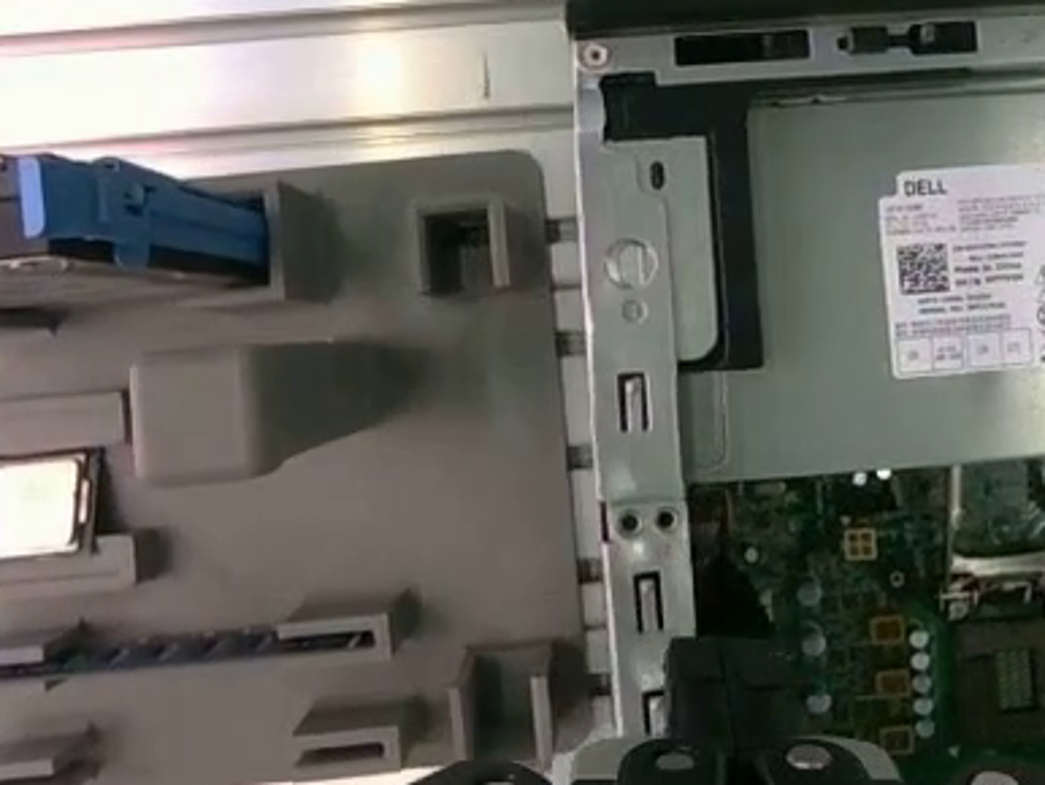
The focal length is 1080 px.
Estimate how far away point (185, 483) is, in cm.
23.0
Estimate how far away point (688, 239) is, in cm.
20.8
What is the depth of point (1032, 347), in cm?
22.1
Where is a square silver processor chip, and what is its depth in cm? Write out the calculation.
Pixel: (39, 512)
Opposite edges: (33, 459), (41, 556)
Size in pixels = √((41 − 33)² + (556 − 459)²) = 97 px
Actual size ≈ 3.2 cm
Distance = focal length × actual size / size in pixels = 1080 × 3.2 / 97 = 35.6 cm
